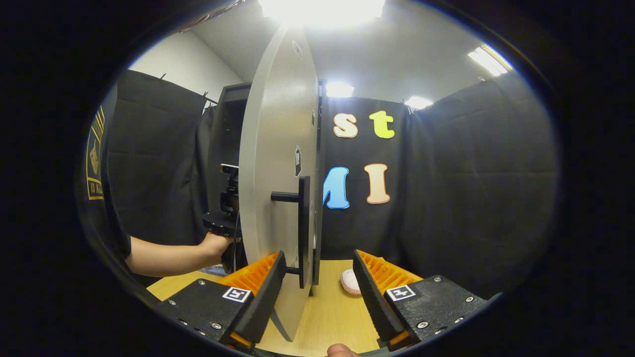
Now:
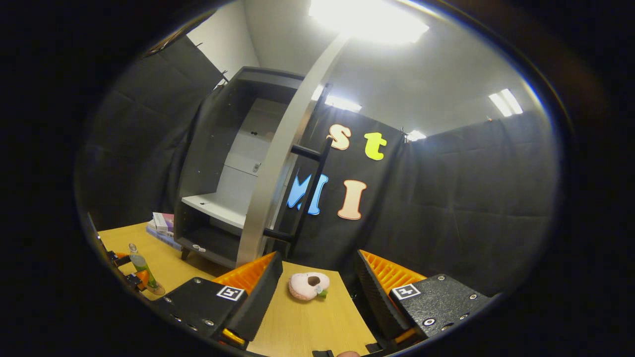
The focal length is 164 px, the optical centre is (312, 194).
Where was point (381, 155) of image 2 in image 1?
[391, 132]
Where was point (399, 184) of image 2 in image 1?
[417, 158]
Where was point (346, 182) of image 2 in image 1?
[366, 168]
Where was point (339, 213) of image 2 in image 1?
[368, 200]
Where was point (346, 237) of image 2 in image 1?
[381, 222]
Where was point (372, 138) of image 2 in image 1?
[377, 118]
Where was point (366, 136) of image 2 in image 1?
[371, 117]
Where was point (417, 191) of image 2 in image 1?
[438, 162]
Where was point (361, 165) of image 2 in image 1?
[375, 147]
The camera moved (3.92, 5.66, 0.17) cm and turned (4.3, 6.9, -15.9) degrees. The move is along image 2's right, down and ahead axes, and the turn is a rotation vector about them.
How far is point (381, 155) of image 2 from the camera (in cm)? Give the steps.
Match in image 1: (391, 132)
Lens distortion: too large to triangulate
Estimated depth ≈ 104.2 cm
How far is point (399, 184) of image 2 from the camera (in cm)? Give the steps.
Match in image 1: (417, 158)
Lens distortion: too large to triangulate
Estimated depth ≈ 95.6 cm
